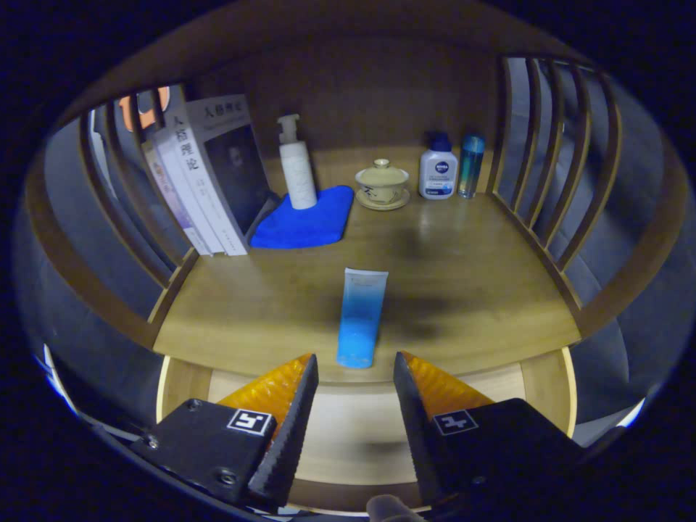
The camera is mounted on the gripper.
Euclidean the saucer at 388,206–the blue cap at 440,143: 15.1 centimeters
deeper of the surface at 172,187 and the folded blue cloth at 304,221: The folded blue cloth at 304,221
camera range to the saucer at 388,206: 35.9 centimeters
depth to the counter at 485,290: 23.0 centimeters
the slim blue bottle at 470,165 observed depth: 33.5 centimeters
